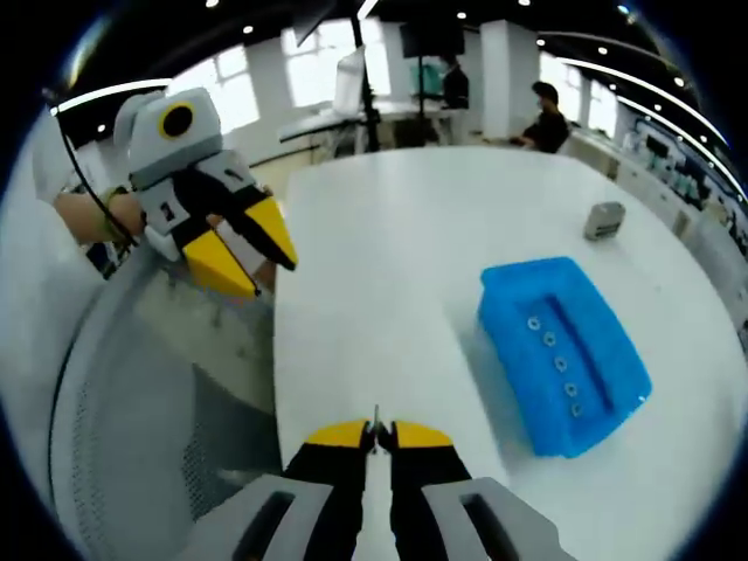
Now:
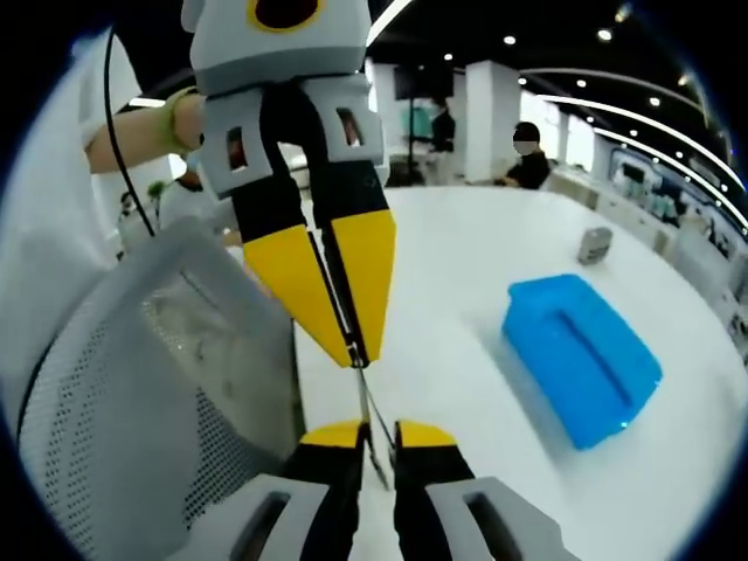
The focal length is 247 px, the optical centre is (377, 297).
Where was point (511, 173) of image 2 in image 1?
[528, 132]
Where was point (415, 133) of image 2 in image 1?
[425, 91]
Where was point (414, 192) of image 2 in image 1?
[416, 153]
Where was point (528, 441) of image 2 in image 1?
[484, 443]
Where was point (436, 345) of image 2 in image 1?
[406, 330]
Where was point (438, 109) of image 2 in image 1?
[448, 67]
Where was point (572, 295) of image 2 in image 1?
[563, 281]
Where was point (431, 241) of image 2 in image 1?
[424, 210]
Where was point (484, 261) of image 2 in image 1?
[477, 234]
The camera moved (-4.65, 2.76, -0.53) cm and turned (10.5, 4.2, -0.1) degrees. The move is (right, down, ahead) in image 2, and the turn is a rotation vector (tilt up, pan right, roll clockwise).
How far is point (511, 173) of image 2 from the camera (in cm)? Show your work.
Same point in image 1: (528, 132)
Lens distortion: too large to triangulate
Estimated depth ≈ 171.6 cm
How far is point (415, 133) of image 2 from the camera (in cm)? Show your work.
Same point in image 1: (425, 91)
Lens distortion: too large to triangulate
Estimated depth ≈ 153.7 cm
